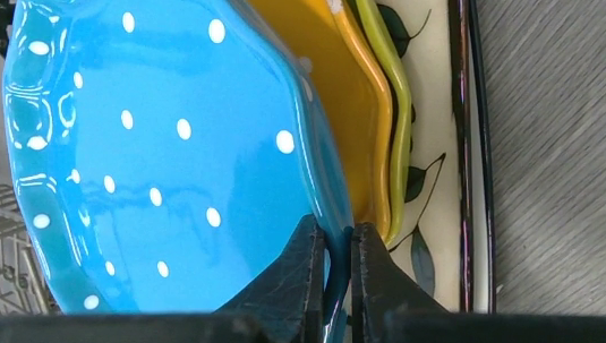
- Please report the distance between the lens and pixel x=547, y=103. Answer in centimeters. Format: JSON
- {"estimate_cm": 18.5}
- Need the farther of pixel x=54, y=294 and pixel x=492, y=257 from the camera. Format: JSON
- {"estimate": "pixel x=54, y=294"}
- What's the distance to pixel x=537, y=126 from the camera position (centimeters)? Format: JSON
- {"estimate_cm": 19.0}
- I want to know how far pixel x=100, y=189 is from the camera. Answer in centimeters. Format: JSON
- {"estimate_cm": 23.1}
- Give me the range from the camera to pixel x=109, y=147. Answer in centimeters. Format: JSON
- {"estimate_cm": 21.8}
